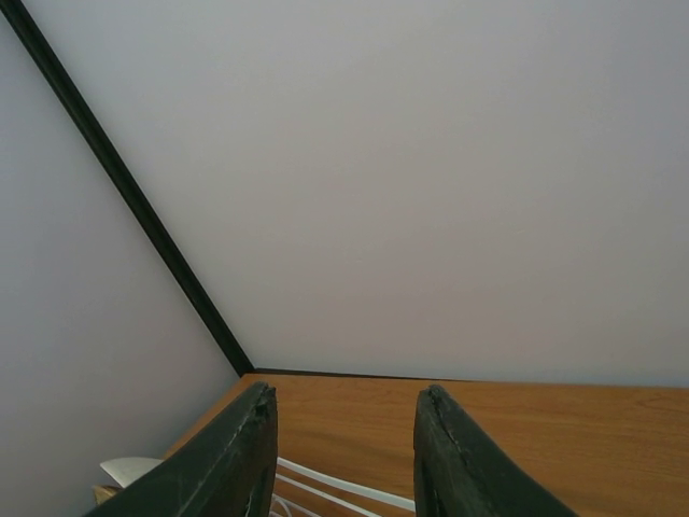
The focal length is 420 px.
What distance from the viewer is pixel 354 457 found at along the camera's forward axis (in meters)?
0.52

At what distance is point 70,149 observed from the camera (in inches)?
30.08

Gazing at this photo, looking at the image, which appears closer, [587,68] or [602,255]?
[587,68]

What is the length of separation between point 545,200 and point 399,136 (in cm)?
15.7

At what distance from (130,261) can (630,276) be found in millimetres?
801

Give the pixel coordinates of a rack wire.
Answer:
(346, 488)

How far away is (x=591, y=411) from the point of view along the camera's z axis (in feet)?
1.38

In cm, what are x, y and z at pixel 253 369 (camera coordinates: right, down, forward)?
(-19.7, 24.7, 91.8)

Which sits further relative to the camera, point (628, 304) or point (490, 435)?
point (490, 435)

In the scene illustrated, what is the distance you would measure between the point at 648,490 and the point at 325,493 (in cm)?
31.5

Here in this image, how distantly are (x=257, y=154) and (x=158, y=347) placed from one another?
474 mm

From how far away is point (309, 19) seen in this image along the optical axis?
0.43 m

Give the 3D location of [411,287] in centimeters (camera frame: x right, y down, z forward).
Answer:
(8.6, 3.9, 53.8)

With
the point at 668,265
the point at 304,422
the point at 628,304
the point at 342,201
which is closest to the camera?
the point at 668,265

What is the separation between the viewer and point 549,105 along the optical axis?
349 mm

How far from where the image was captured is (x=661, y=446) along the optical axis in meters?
0.36

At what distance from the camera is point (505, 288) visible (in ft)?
1.51

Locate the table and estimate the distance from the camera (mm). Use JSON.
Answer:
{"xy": [348, 393], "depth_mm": 649}

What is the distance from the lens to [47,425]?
2.246 feet
